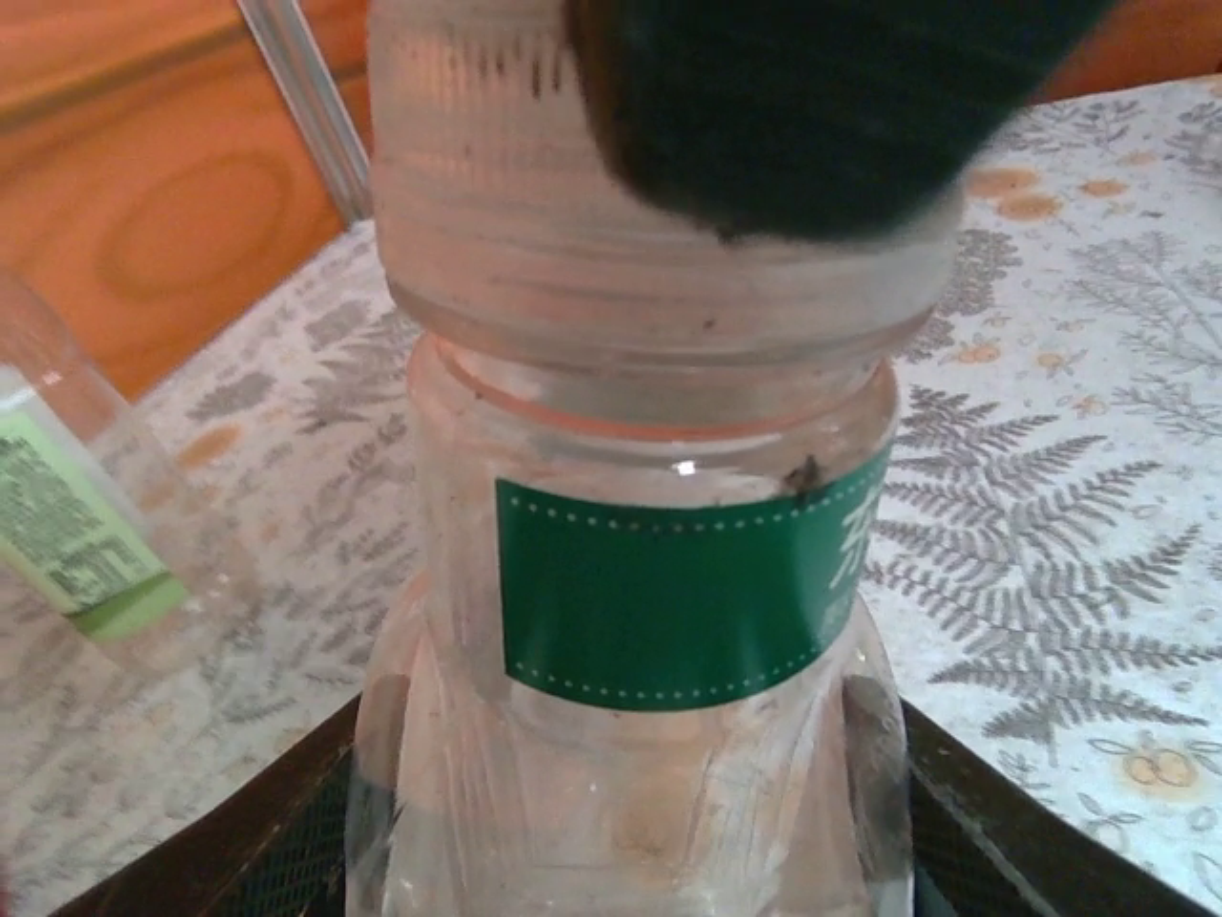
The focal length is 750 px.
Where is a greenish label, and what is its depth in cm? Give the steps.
Location: (65, 539)
Endpoints: (18, 572), (102, 497)
Span in pixels = √((102 - 18)² + (572 - 497)²) = 113 px
Physical span ≈ 3.6 cm
Depth = focal length · physical span / span in pixels = 750 · 3.6 / 113 = 23.9 cm
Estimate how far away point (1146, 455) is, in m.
0.244
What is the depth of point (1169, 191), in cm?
36.9
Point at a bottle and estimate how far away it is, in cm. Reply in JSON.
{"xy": [107, 535], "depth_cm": 25.3}
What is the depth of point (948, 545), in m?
0.238
